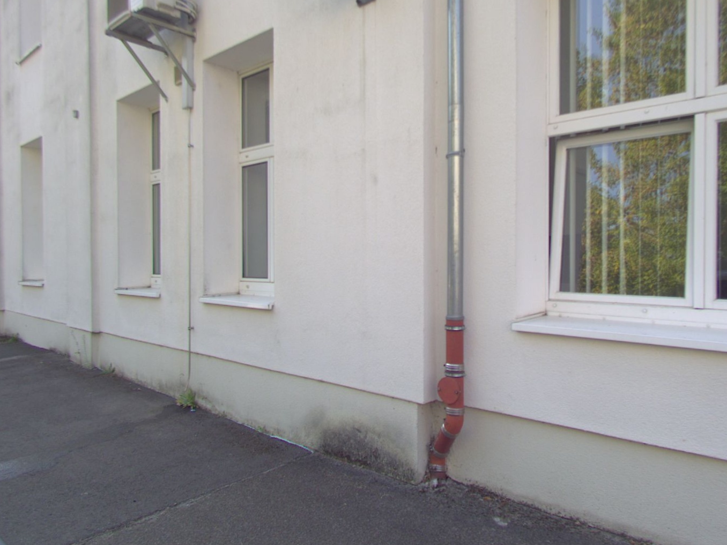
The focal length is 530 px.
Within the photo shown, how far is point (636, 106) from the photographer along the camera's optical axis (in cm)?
313

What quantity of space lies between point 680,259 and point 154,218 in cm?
599

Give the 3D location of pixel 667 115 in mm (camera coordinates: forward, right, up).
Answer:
(3058, 1810, 909)

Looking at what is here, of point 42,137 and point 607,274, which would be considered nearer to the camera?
point 607,274

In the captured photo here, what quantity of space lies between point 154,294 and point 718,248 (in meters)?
5.36

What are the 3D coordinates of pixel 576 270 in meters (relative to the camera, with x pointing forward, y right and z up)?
(3.27, 1.34, 0.01)

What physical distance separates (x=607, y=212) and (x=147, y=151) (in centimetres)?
571

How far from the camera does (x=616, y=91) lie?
10.0 feet

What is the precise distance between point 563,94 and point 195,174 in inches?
142

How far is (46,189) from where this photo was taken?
8951 mm

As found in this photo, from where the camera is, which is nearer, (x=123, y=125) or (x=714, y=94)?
(x=714, y=94)

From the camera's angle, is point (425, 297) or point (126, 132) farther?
point (126, 132)

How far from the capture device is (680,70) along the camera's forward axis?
2816 mm

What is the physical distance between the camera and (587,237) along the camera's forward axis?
11.3 ft

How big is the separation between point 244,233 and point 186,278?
0.72 metres

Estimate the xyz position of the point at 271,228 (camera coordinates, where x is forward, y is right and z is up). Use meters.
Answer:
(5.16, -0.87, 0.42)

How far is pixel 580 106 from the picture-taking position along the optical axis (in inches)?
126

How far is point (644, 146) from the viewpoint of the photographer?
3.09m

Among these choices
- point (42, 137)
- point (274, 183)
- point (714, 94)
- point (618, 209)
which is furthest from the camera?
point (42, 137)

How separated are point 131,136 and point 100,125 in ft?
1.95

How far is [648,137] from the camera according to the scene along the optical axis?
315cm

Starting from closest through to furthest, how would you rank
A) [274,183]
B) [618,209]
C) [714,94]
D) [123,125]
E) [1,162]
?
[714,94], [618,209], [274,183], [123,125], [1,162]

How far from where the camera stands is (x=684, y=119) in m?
2.93
